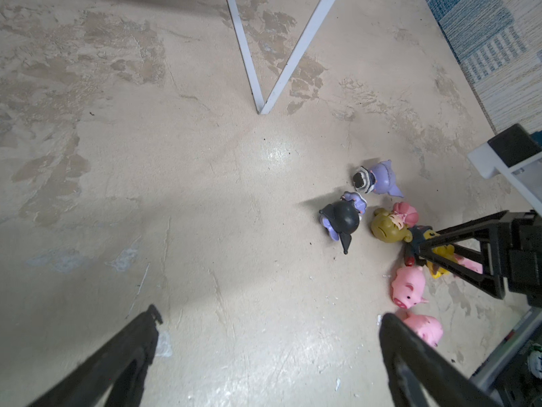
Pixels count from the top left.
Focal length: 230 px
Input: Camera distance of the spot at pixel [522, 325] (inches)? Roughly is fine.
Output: That's 14 inches.
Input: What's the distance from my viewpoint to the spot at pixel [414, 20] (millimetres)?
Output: Roughly 526 millimetres from the viewpoint.
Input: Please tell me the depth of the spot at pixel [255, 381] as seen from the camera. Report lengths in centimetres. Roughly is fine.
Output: 20 centimetres from the camera.
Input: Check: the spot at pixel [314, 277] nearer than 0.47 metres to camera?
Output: yes
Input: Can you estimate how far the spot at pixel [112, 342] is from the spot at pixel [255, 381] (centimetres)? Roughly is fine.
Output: Best guess: 16 centimetres.
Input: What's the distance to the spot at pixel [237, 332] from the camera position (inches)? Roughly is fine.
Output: That's 8 inches.
